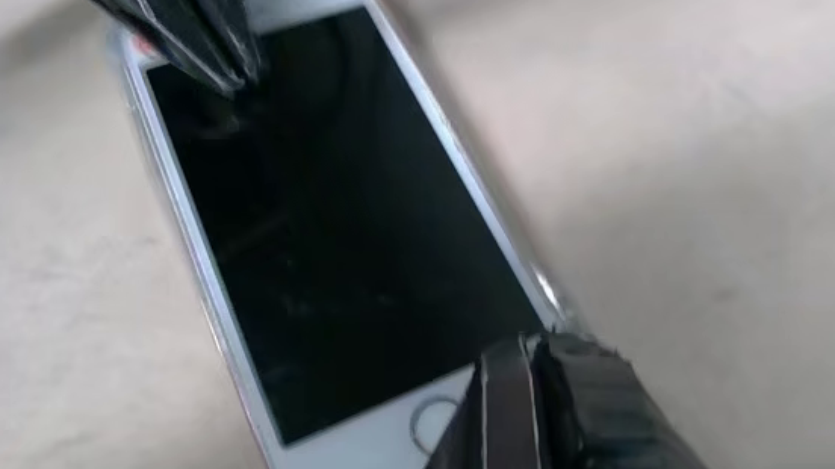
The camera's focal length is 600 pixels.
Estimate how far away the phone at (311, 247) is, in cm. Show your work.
Actual size ≈ 5.7 cm
Endpoints: (203, 296), (482, 172)
Apparent size = sqrt((482 - 203)^2 + (296 - 172)^2) = 305 px
Depth = focal length * actual size / apparent size = 600 * 5.7 / 305 = 11.2 cm
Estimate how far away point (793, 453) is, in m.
0.096
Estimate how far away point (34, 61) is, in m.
0.129
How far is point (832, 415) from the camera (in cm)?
9.8
